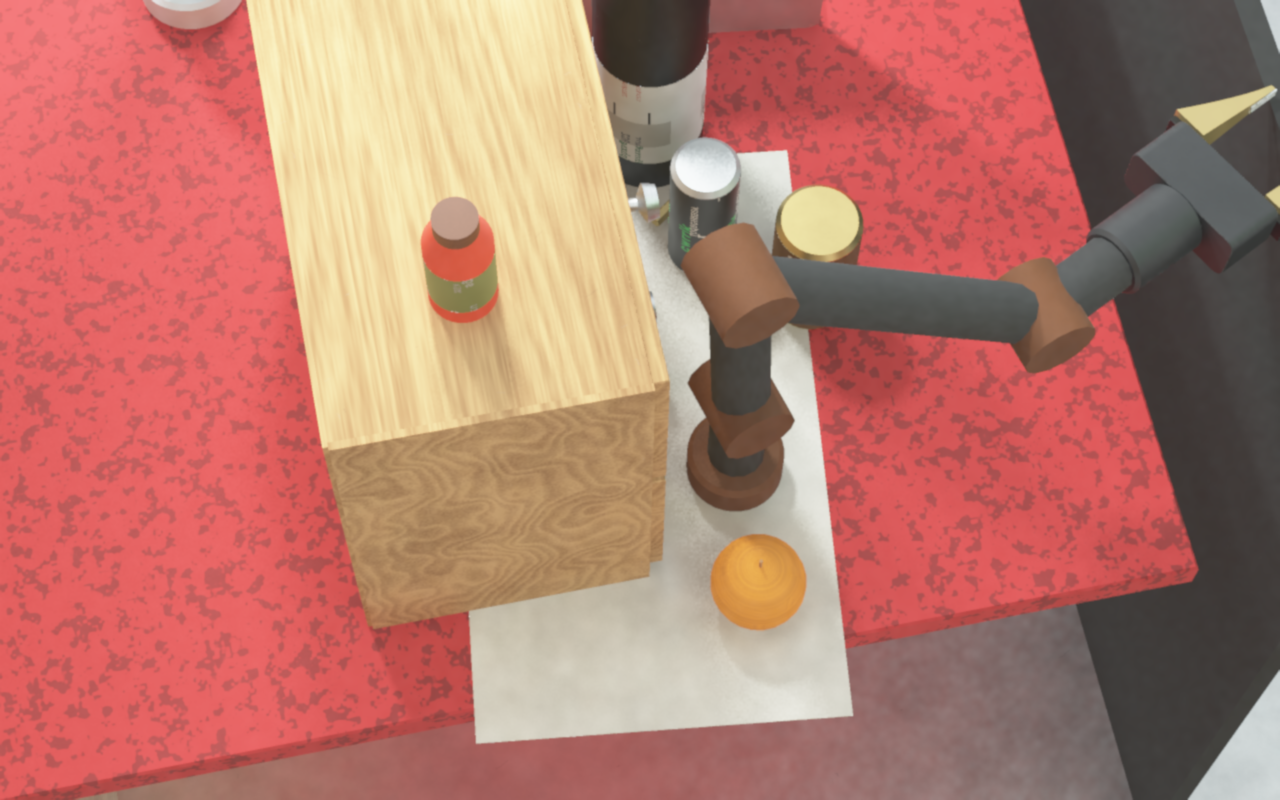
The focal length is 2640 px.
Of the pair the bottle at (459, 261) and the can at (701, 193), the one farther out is the can.
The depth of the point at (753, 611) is 1.92 meters.
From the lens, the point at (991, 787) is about 2.76 meters away.
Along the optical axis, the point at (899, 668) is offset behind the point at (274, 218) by 0.71 meters.
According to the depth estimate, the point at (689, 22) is 1.92 meters from the camera.
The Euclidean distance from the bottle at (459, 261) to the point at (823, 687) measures 0.50 meters.
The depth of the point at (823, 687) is 1.95 meters.
